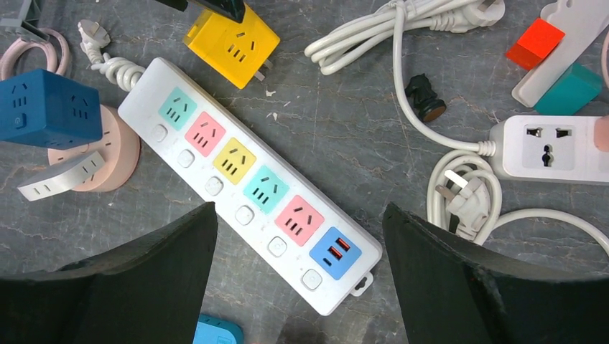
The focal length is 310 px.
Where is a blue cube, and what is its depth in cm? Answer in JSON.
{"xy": [49, 105], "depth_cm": 28.3}
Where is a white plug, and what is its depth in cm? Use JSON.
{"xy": [468, 206], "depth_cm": 23.9}
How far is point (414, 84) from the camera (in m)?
0.279
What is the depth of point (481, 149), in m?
0.258
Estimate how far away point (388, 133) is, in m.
0.292
